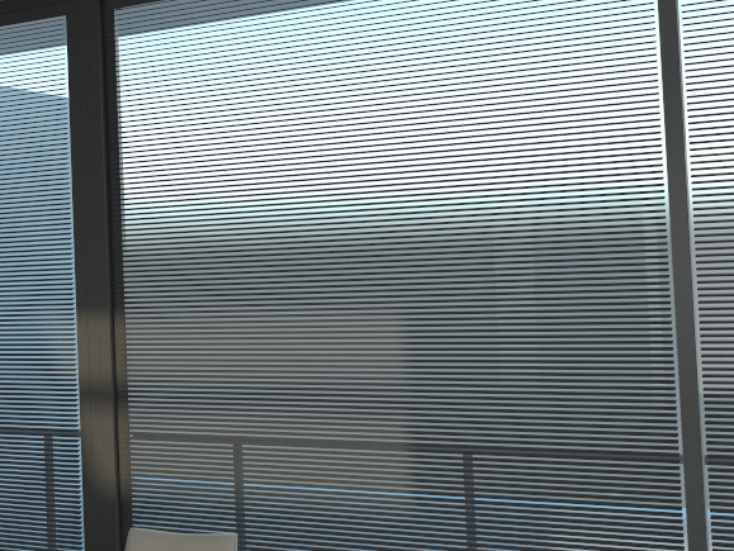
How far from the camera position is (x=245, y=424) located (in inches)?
149

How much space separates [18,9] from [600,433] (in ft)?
8.44

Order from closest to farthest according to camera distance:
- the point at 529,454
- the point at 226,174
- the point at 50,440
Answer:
the point at 529,454 < the point at 226,174 < the point at 50,440

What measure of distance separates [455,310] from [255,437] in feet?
2.68

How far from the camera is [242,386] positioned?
3786 mm

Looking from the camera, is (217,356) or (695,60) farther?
(217,356)

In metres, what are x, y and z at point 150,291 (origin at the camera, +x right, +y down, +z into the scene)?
(-0.76, 0.06, 3.91)

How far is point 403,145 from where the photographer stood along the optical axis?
11.7ft

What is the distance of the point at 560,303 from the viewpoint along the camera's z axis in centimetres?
337

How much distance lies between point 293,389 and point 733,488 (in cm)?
135

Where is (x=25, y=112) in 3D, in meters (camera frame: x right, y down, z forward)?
(-1.28, -0.61, 4.12)

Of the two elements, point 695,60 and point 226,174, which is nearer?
point 695,60

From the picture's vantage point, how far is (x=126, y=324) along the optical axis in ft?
12.9

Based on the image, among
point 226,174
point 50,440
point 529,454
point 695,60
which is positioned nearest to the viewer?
point 695,60

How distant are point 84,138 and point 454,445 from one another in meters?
1.71

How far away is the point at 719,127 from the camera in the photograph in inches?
125

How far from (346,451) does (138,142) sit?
131 cm

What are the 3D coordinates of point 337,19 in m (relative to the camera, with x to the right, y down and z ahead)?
(-0.09, -0.84, 3.64)

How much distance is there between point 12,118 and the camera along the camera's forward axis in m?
4.14

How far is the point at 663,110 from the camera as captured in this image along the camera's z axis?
324cm

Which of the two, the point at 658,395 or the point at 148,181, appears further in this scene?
the point at 148,181

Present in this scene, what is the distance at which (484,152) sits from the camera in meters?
3.45

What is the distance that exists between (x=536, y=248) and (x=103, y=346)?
160 cm
